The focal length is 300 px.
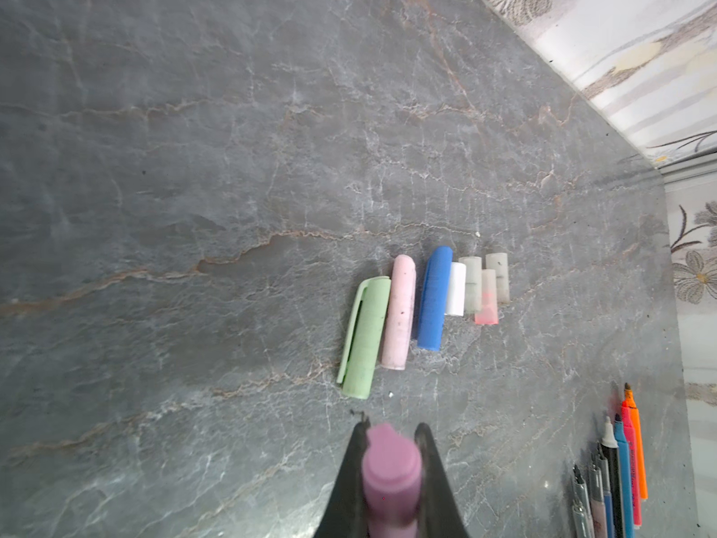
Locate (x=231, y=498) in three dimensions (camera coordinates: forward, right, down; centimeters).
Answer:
(12.6, -4.9, 8.5)

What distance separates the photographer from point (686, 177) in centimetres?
54.5

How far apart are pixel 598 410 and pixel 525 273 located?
185mm

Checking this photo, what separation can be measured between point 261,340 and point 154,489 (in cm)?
5.6

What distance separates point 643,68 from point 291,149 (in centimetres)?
49.2

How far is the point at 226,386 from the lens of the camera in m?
0.13

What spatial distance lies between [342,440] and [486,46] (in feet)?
0.98

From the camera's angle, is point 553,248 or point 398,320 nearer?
point 398,320

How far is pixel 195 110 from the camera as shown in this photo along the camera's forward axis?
13.2 centimetres

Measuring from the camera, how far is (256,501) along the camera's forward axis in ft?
0.43

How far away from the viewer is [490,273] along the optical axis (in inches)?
7.89

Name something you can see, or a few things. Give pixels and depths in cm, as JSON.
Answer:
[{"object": "mauve-pink cap", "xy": [391, 470], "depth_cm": 6.5}, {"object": "orange highlighter", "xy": [638, 447], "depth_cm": 31.0}, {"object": "green cap", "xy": [366, 335], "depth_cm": 15.2}, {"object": "white cap", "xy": [456, 288], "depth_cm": 18.1}, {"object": "pink cap", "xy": [400, 312], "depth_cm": 16.1}]

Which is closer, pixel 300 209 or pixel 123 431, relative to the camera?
pixel 123 431

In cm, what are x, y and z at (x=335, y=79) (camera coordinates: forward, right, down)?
(16.6, -1.2, -9.7)

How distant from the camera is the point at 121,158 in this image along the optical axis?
4.68 inches

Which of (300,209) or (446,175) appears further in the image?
(446,175)

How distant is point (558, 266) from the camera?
0.28 meters

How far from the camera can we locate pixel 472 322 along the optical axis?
8.10 inches
